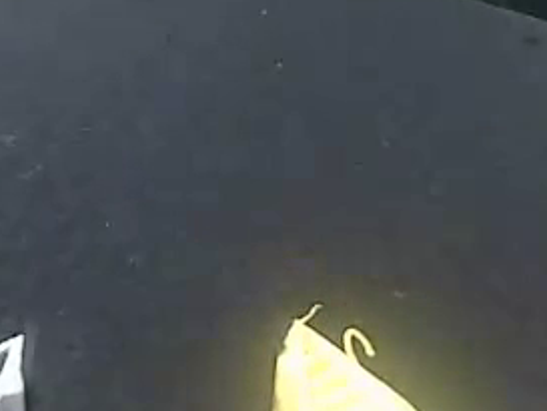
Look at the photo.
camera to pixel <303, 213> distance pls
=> About 12.0 inches.
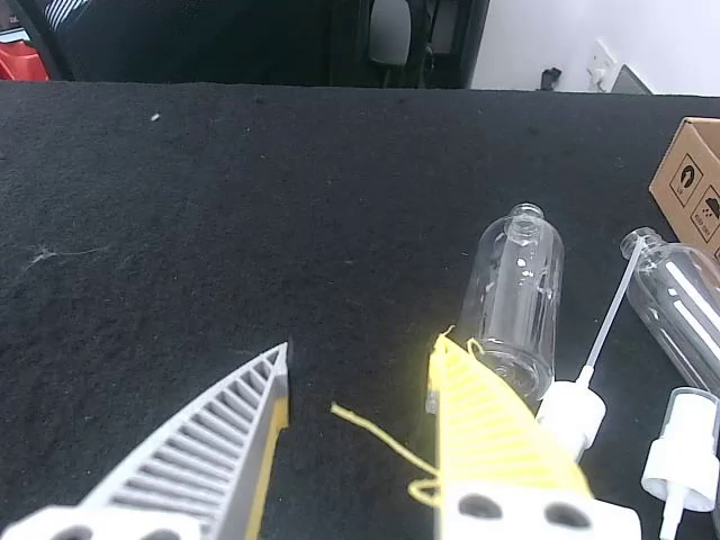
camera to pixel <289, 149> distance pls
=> About 14.1 inches.
